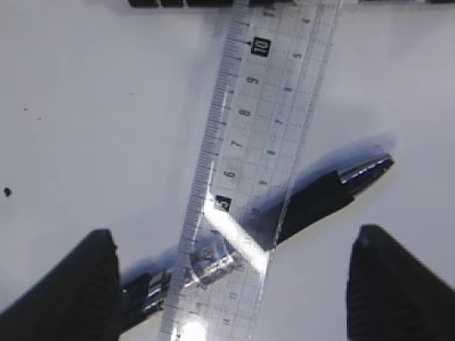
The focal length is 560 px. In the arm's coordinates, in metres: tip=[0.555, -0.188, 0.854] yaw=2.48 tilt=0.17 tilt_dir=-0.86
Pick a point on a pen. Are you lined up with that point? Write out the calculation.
Pen: pixel (335, 188)
Where the gripper would land: (253, 149)
Gap right in the image ≈ 0.025 m
Gap up in the image ≈ -0.012 m
Image right, in the arm's axes = (cos(yaw), sin(yaw)) = (cos(2.48), sin(2.48)) = (-0.789, 0.614)
Image up, in the arm's axes = (-sin(yaw), cos(yaw)) = (-0.614, -0.789)
Move = gap right × image right + gap up × image up = 0.025 × (-0.789, 0.614) + (-0.012) × (-0.614, -0.789) = (-0.012, 0.025) m
New position = tip + move = (0.555, -0.188) + (-0.012, 0.025) = (0.543, -0.163) m
Distance to move = √((-0.012)² + 0.025²) = 0.028 m
Lined up (within 0.02 m)? 0.028 ≥ 0.02, so no
